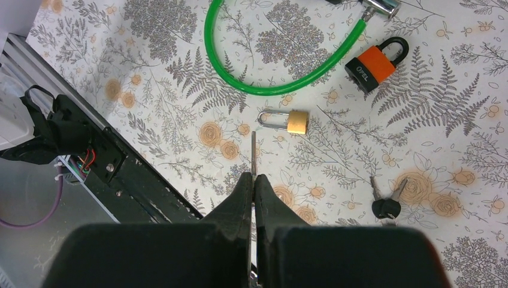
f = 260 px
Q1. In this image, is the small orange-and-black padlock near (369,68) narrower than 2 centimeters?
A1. No

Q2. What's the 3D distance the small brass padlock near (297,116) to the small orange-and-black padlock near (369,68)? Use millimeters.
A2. 105 millimeters

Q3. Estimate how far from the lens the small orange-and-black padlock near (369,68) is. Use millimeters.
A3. 311 millimeters

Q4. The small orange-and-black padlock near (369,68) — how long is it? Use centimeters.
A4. 7.7 centimeters

